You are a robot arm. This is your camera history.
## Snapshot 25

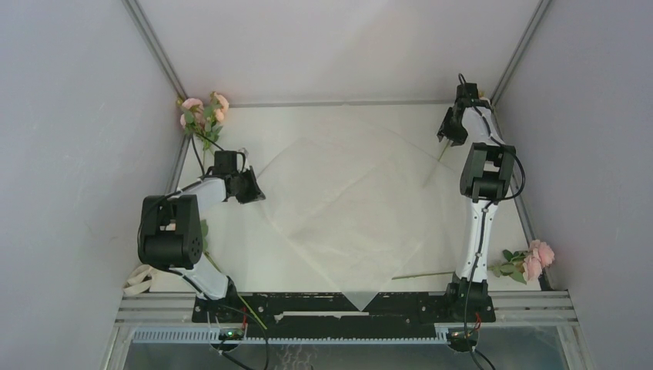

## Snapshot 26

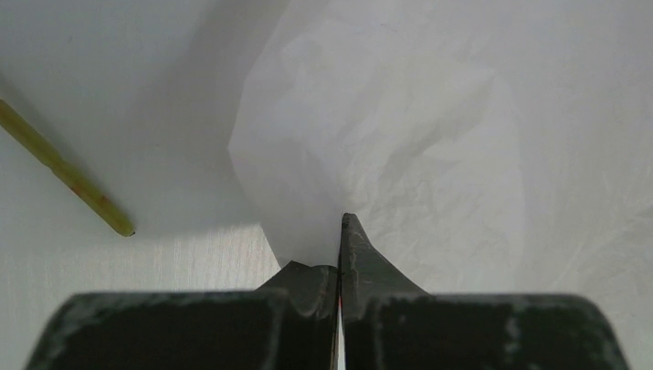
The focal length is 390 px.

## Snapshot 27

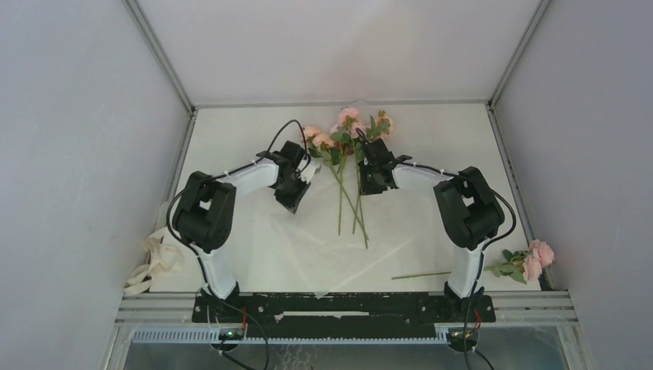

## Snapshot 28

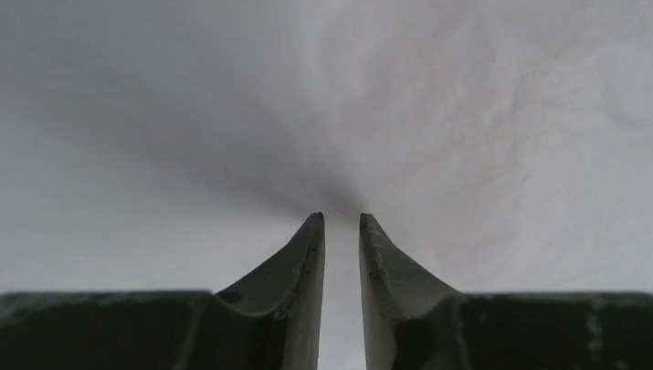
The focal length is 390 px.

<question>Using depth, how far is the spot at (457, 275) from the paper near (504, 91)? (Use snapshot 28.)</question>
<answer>94 millimeters.</answer>
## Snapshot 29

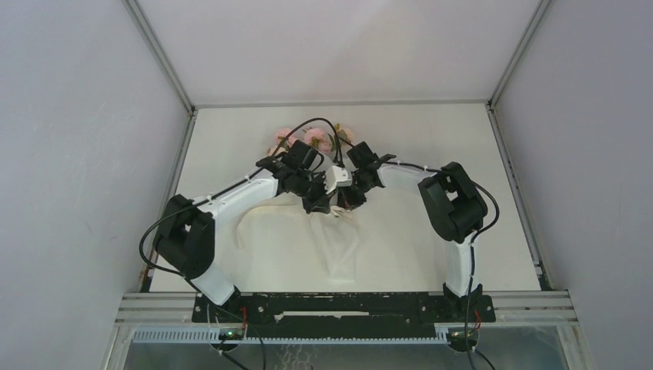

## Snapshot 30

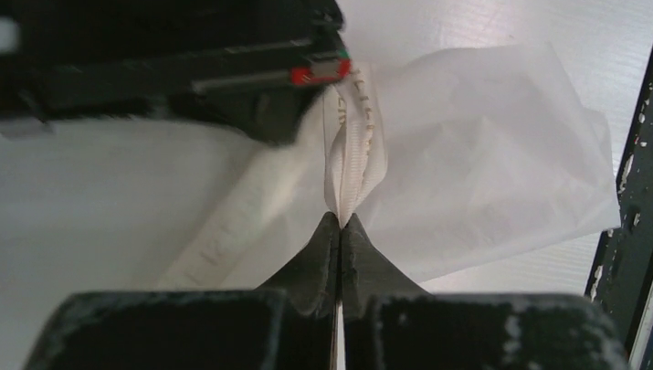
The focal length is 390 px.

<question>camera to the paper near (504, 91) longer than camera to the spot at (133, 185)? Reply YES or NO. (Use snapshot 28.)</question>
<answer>NO.</answer>
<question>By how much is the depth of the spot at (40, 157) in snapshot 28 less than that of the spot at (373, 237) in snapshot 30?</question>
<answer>94 millimeters.</answer>
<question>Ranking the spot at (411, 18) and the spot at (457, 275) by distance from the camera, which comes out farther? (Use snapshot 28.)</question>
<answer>The spot at (457, 275).</answer>
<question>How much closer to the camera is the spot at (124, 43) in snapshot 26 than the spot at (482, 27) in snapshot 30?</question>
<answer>120 millimeters.</answer>
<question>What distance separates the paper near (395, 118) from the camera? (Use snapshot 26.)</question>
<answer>155 millimeters.</answer>
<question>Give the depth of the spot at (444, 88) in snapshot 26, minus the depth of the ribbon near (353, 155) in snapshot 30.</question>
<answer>22 millimeters.</answer>
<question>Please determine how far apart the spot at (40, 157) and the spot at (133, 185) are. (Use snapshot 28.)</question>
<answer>30 millimeters.</answer>
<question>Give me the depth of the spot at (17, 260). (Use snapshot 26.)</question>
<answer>124 millimeters.</answer>
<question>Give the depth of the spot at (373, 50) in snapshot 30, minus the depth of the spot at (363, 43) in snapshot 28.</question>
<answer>112 millimeters.</answer>
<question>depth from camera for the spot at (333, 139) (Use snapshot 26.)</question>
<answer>151 millimeters.</answer>
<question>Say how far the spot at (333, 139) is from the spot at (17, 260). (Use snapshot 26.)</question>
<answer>108 millimeters.</answer>
